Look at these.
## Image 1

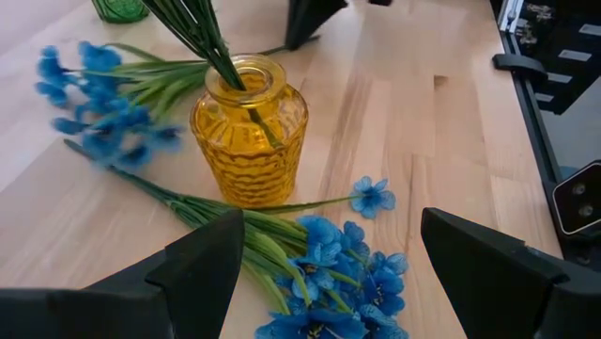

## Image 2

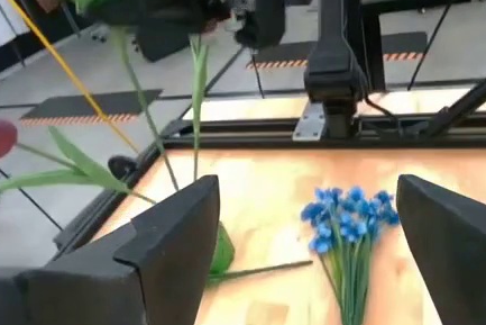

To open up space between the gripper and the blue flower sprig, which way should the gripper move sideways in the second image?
left
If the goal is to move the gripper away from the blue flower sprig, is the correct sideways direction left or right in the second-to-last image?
right
